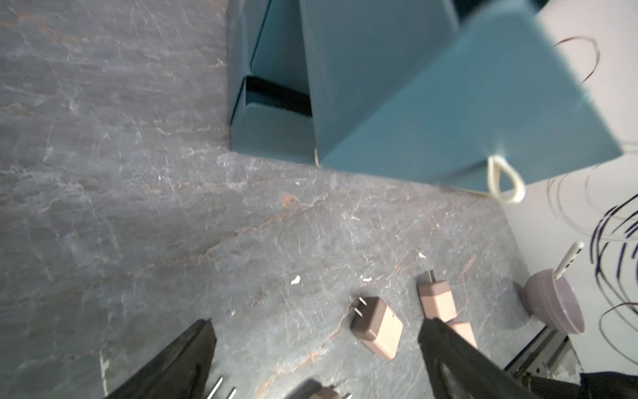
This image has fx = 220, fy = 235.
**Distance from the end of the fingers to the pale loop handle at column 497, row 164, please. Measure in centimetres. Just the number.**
11.1

